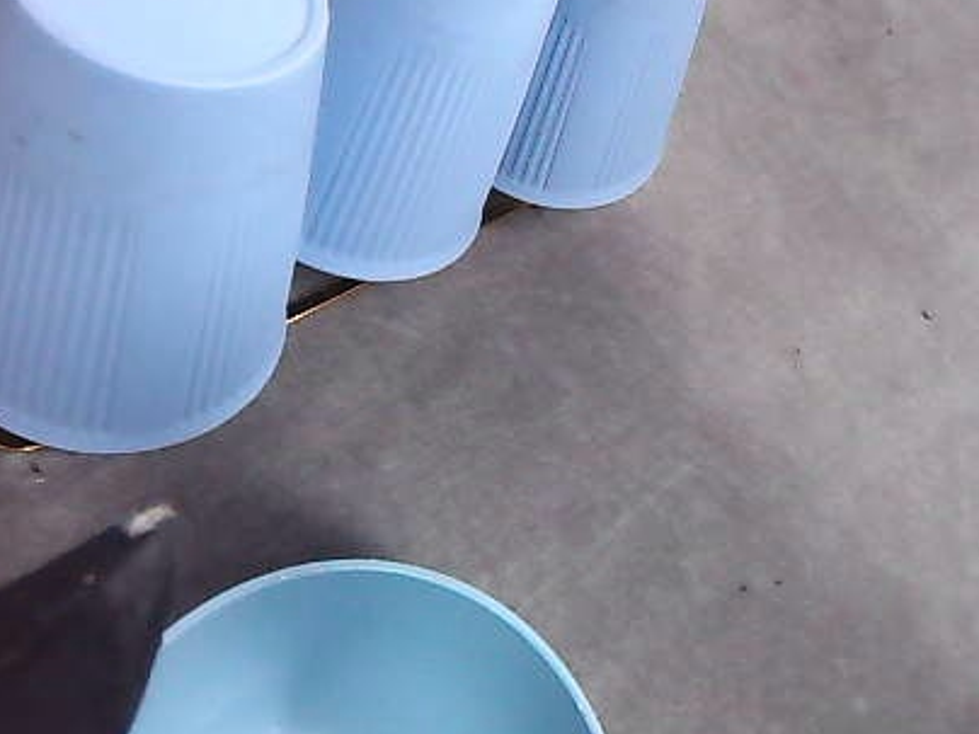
(1) How far is it from the fingertips to the bowl located at (381, 706)?
1: 35.9 cm
2: 18.1 cm
Solution: 2: 18.1 cm
